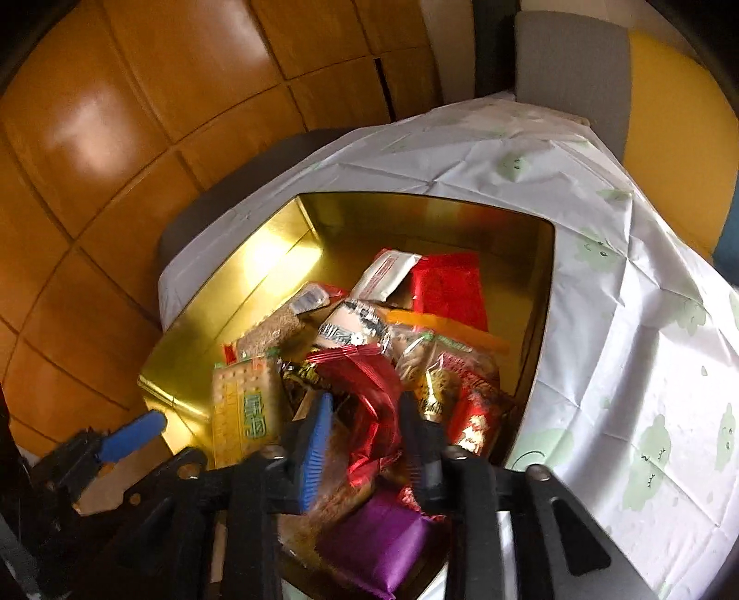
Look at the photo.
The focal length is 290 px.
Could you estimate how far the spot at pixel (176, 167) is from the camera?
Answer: 56.8 cm
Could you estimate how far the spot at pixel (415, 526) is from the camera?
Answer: 10.2 cm
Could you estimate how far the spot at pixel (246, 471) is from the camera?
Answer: 6.7 cm
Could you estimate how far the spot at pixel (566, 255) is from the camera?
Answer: 20.5 cm
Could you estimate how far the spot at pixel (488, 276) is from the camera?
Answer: 21.9 cm
